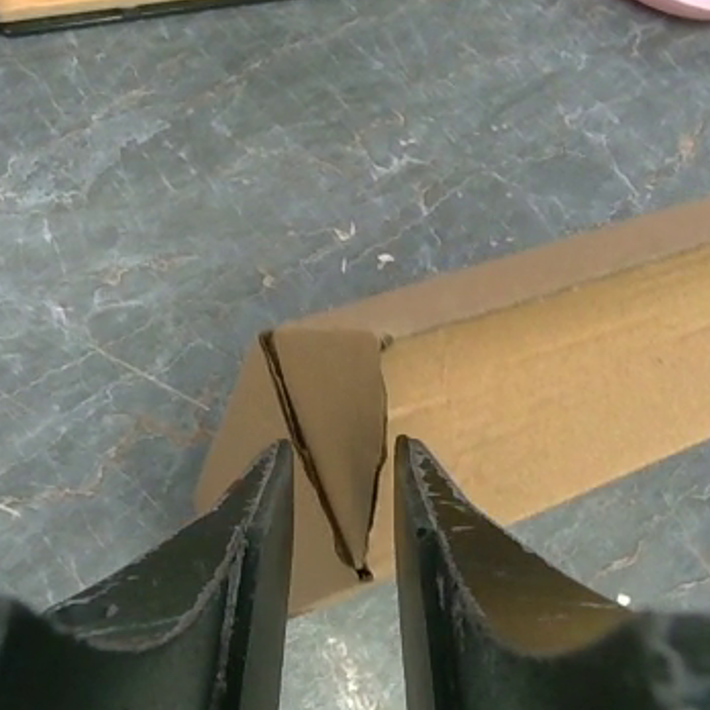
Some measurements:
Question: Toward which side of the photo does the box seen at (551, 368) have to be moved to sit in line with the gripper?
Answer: Left

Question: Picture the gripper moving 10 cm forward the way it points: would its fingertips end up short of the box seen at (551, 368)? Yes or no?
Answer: No

